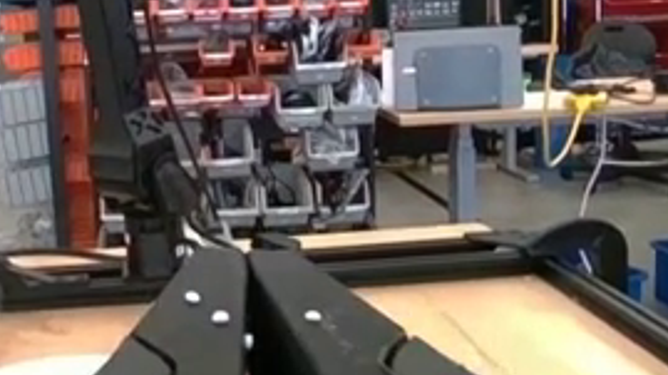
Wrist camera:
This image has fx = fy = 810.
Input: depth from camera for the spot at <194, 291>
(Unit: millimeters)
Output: 86 mm
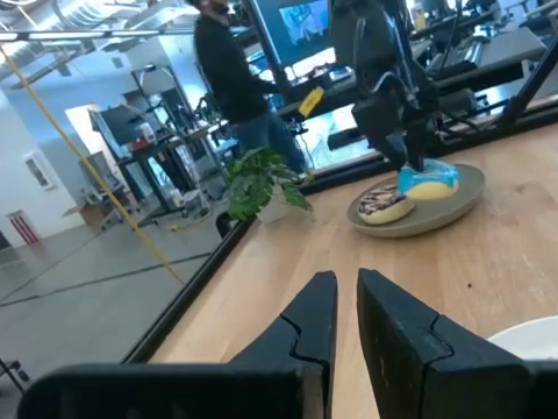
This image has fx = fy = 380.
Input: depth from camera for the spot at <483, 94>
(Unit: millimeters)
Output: 987 mm
